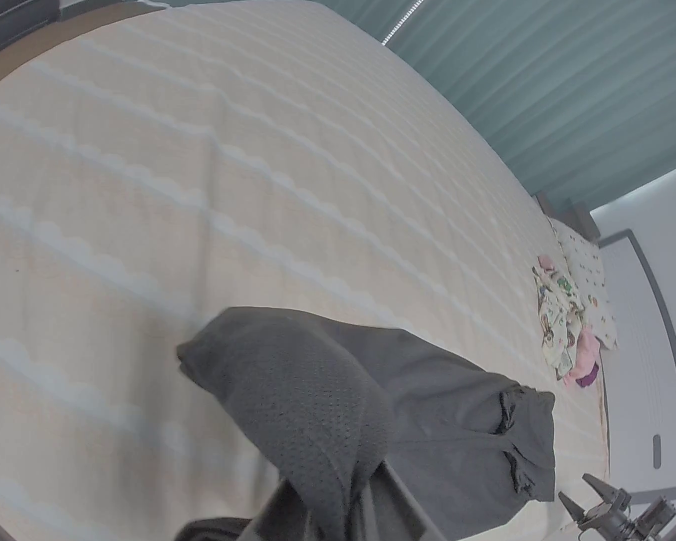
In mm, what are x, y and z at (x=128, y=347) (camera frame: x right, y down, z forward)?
(-127, 42, 125)

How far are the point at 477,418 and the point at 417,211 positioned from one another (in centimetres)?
27.8

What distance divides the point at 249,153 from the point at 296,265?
12.5 centimetres

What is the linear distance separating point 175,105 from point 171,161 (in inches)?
3.37

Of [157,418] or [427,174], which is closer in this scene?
[157,418]

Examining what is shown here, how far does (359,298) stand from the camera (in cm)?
23.7

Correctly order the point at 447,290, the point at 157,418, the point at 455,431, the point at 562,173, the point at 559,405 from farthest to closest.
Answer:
the point at 562,173 > the point at 559,405 > the point at 447,290 > the point at 455,431 > the point at 157,418

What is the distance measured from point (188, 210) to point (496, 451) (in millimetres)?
345

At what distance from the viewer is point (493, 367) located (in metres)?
0.320

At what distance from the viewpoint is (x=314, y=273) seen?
22.3cm

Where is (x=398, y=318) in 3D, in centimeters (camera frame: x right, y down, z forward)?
(6.1, 4.7, 25.3)

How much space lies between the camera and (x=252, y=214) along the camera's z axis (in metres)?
0.215

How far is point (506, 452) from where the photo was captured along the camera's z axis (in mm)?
187

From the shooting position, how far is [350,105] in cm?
40.5

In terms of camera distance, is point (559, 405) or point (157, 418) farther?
point (559, 405)

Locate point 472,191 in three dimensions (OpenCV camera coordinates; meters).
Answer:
(0.308, -0.189, 0.556)

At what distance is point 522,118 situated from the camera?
1.174 m

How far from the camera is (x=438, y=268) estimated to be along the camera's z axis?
33.3cm

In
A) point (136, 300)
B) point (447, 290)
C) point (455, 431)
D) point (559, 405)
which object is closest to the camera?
point (136, 300)

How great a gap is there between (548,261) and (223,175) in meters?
0.907

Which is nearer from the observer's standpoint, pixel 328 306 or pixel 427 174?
pixel 328 306

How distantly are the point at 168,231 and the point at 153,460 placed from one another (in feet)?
0.498

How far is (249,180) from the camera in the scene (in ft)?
0.746
